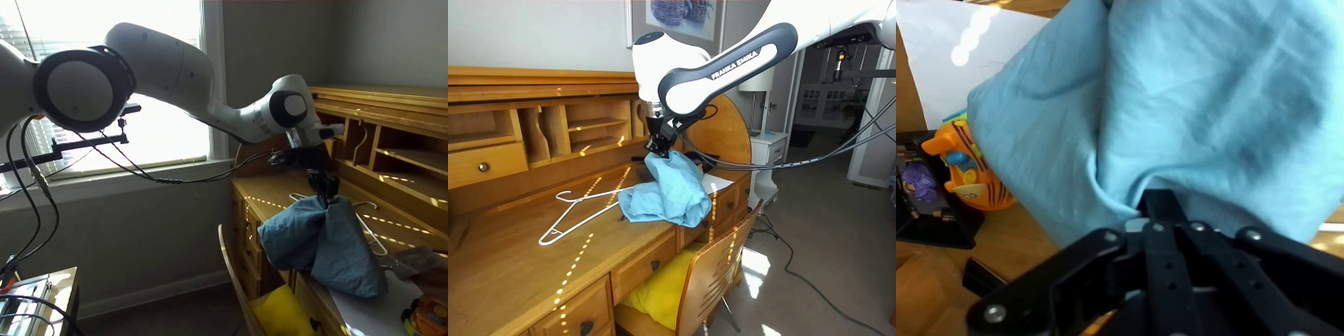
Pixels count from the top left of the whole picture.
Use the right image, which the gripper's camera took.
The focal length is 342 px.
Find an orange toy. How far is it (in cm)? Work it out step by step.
Location: (984, 191)
Edges: (941, 125), (990, 210)
Apparent size = √((990 − 941)² + (210 − 125)²) = 98 px
True size ≈ 10.9 cm
Distance = focal length × true size / apparent size = 342 × 10.9 / 98 = 38.0 cm
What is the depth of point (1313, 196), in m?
0.140
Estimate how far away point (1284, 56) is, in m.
0.135
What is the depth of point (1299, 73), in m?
0.134
